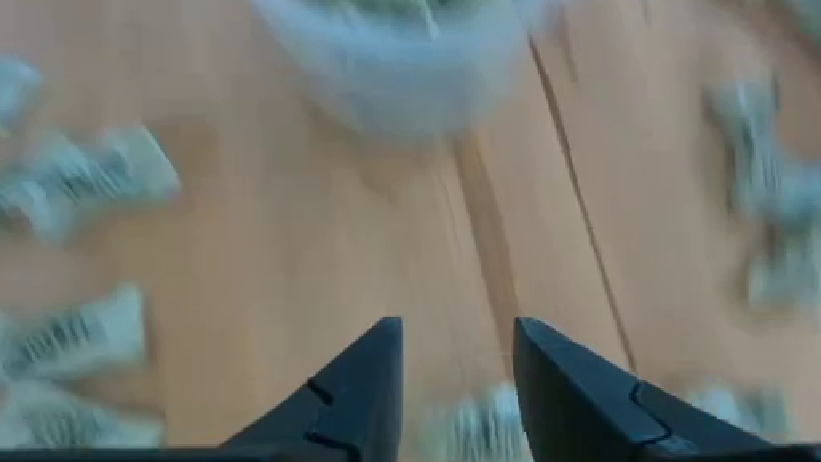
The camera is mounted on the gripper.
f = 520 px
Which way should you move, and how far in each direction, so you point directly at the pale green sachet at x=63, y=346? Measure in inches. Number only. Use signs: + is left and down. (5.1, 1.3)
how far forward along the gripper's axis is the pale green sachet at x=63, y=346 relative to the finger tips
Measure in inches. Number only. 2.1
